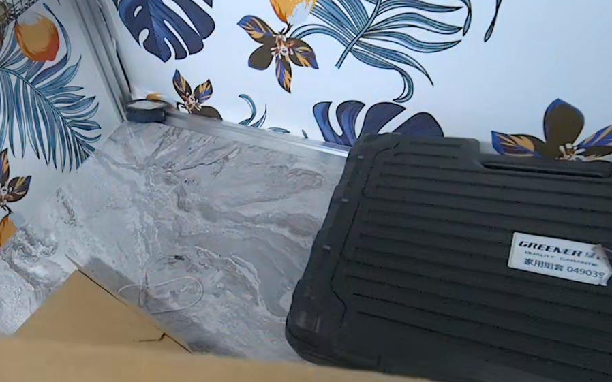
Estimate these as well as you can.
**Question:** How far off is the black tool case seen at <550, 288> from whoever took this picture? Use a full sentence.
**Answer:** Seen from the camera, the black tool case seen at <550, 288> lies at a depth of 463 millimetres.

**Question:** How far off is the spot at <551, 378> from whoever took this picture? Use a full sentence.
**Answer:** Seen from the camera, the spot at <551, 378> lies at a depth of 409 millimetres.

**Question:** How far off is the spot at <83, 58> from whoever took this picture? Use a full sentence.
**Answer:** Seen from the camera, the spot at <83, 58> lies at a depth of 799 millimetres.

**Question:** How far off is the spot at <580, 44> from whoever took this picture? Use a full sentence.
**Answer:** Seen from the camera, the spot at <580, 44> lies at a depth of 561 millimetres.

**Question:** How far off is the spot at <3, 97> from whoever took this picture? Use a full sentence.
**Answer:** Seen from the camera, the spot at <3, 97> lies at a depth of 666 millimetres.

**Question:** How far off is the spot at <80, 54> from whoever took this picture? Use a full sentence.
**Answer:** Seen from the camera, the spot at <80, 54> lies at a depth of 790 millimetres.

